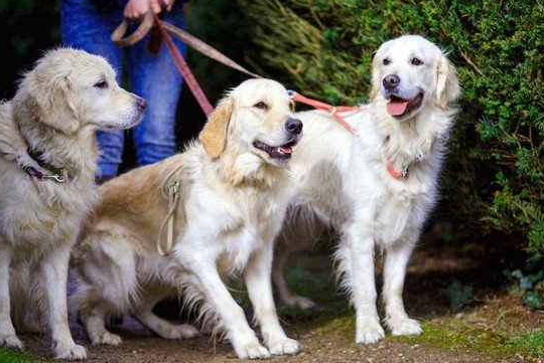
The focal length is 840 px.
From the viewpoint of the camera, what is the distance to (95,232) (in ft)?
16.8

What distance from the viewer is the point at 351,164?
5.17 metres

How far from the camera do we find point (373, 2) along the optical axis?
5278mm

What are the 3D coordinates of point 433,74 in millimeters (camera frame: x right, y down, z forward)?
(934, -617, 4847)

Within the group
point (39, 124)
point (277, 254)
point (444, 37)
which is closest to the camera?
point (39, 124)

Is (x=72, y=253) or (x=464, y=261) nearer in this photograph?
(x=72, y=253)

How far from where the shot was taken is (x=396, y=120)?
4.94 metres

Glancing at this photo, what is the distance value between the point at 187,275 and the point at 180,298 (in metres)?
0.86

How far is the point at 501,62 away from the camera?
178 inches

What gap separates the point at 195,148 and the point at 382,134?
1.11 meters

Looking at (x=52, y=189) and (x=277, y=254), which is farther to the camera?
(x=277, y=254)

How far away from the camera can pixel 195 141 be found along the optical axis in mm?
5003

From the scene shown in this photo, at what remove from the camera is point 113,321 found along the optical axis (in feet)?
18.7

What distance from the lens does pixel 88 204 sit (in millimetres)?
4445

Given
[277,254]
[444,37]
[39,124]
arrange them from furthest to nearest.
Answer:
[277,254]
[444,37]
[39,124]

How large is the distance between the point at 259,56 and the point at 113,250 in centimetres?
313

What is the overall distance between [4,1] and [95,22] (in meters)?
2.58

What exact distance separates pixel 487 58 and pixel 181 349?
247 centimetres

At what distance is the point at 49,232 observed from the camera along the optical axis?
4.30 meters

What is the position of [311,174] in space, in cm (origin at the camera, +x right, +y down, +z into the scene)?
(26, -5, 557)

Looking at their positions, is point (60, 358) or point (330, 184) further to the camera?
point (330, 184)

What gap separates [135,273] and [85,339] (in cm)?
55

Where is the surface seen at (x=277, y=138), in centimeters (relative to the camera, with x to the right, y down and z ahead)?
(3, -23, 453)
